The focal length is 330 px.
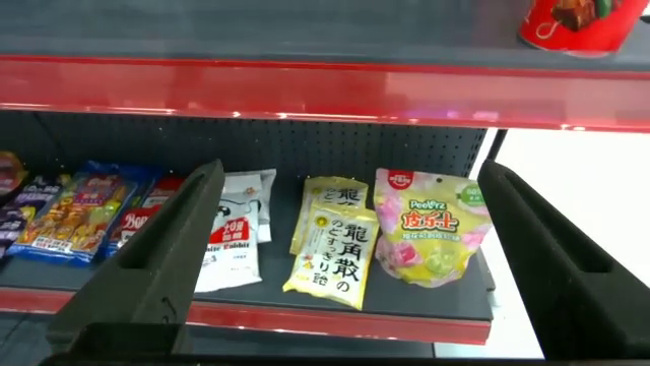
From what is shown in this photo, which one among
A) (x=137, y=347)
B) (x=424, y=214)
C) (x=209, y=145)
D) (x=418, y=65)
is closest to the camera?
(x=137, y=347)

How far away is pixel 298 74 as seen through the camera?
0.755 ft

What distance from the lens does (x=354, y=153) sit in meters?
0.69

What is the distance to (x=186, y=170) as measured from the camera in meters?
0.75

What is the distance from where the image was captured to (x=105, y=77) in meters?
0.24

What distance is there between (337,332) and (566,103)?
0.46 m

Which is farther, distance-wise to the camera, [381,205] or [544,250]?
[381,205]

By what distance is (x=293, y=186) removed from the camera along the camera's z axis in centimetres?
73.1

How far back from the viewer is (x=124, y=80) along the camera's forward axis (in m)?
0.24

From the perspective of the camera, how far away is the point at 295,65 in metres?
0.23

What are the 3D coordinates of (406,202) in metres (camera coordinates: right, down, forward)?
(0.118, 0.026, 0.493)

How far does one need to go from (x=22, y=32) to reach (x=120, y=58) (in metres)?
0.13

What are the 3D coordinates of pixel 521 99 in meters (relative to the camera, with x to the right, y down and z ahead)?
(0.133, -0.059, 0.228)

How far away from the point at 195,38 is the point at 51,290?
0.56 m

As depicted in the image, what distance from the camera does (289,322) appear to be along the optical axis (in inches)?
21.74

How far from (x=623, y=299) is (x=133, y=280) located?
0.10 meters

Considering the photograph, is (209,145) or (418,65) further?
(209,145)

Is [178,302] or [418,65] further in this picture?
[418,65]

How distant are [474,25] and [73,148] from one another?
32.20 inches

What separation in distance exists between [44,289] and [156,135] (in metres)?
0.33

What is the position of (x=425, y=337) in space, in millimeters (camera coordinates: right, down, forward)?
(162, 249, 551)

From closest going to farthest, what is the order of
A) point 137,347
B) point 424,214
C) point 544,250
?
point 137,347 → point 544,250 → point 424,214

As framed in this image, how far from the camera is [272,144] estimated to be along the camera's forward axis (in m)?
0.69
